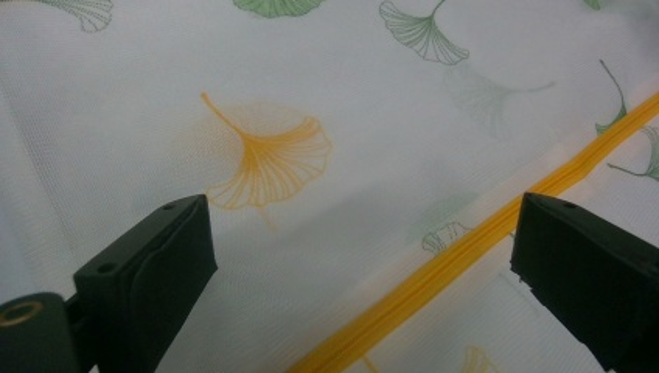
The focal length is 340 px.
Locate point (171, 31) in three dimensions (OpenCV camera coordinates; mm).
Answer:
(-72, -71, 153)

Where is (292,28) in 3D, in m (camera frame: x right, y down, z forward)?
(-0.018, -0.079, 0.168)

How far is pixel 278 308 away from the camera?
0.401 feet

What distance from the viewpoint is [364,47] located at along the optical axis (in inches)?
6.86

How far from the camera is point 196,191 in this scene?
0.130 meters

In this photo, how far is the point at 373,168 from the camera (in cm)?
15.0

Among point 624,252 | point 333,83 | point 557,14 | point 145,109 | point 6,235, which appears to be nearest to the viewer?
point 624,252

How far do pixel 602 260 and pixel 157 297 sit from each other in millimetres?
88

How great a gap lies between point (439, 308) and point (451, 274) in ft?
0.051

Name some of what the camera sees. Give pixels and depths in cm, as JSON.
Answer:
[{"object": "zipper", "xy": [434, 283], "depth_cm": 13.8}]

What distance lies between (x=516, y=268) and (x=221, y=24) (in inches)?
6.25

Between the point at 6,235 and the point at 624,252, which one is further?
the point at 6,235

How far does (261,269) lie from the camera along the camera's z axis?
12.5 centimetres

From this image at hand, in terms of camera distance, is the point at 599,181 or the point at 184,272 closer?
the point at 184,272

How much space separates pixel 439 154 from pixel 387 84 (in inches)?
1.70

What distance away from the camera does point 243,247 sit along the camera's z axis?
12.7 cm

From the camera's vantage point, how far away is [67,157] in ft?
0.408

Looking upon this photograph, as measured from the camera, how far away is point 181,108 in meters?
0.140
